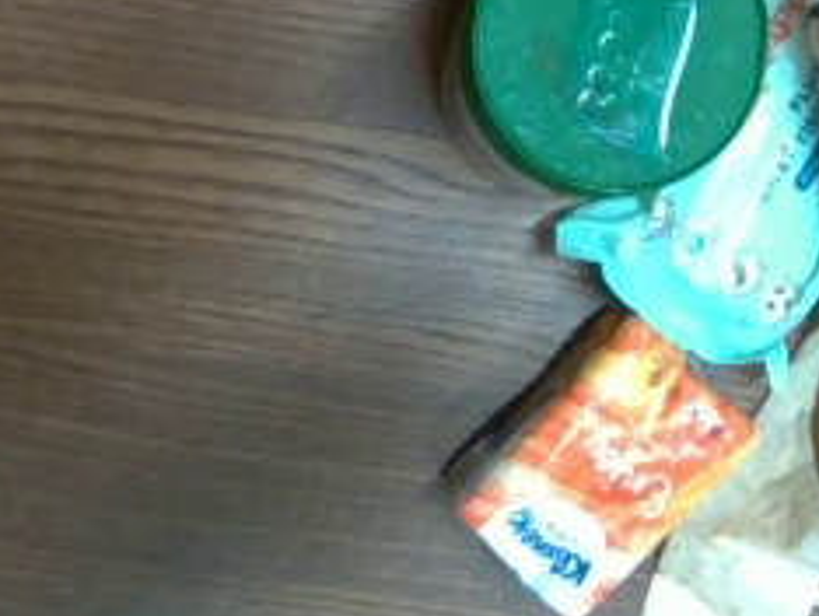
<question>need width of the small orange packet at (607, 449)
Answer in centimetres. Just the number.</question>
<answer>7.3</answer>
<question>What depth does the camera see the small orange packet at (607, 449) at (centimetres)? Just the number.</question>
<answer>31.0</answer>
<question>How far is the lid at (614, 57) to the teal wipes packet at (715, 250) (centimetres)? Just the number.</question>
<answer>8.5</answer>
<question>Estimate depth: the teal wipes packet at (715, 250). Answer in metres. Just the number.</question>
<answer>0.307</answer>
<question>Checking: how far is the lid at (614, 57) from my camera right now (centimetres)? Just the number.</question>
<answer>24.2</answer>
